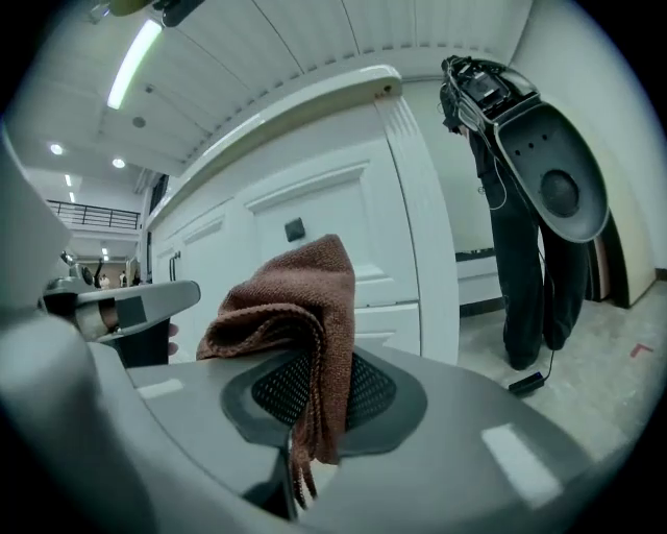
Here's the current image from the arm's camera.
(1) Not the pixel distance, the real one: how far is the point at (x=447, y=353) from the point at (x=388, y=190) (metres)?
Solution: 0.232 m.
(2) distance camera the point at (x=255, y=301)
I need it in metres.
Solution: 0.081 m.
(3) Along the viewing direction, how far away is the point at (x=450, y=245) (metres)?
Solution: 0.169 m.
(4) does the point at (x=207, y=302) sit closer to the lens than the point at (x=388, y=190) does
Return a boolean.
Solution: False
(5) Find the distance between the point at (x=255, y=301) and the point at (x=274, y=183). I need it in metres.
Solution: 0.230 m.
(6) Please compare the point at (x=294, y=167) and the point at (x=447, y=353) and say which is nearer to the camera.
Solution: The point at (x=447, y=353).
(7) Work out how far the point at (x=274, y=183) is from the camera's viewpoint. I need it in metres.
Solution: 0.241 m.
